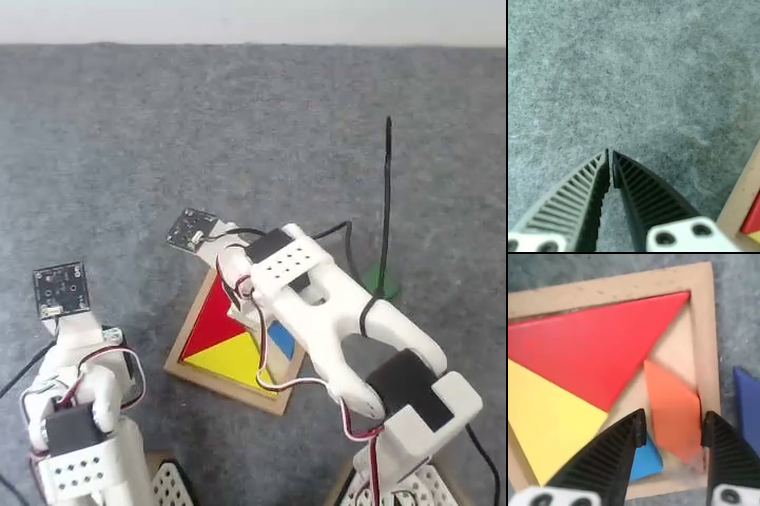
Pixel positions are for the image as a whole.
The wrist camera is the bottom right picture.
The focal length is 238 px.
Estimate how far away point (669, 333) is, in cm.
12.1
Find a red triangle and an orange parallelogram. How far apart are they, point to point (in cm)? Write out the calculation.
Red triangle: at (591, 353), depth ≈ 11.9 cm
Orange parallelogram: at (673, 406), depth ≈ 13.2 cm
Offset in the image plane ≈ 5.0 cm
Depth offset = 13.2 - 11.9 = 1.3 cm
Total distance = sqrt(offset in the image plane^2 + depth offset^2) = sqrt(5.0^2 + 1.3^2) = 5.2 cm
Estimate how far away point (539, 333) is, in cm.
11.4
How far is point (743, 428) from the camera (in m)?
0.136
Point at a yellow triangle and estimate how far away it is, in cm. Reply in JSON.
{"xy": [545, 422], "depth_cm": 13.5}
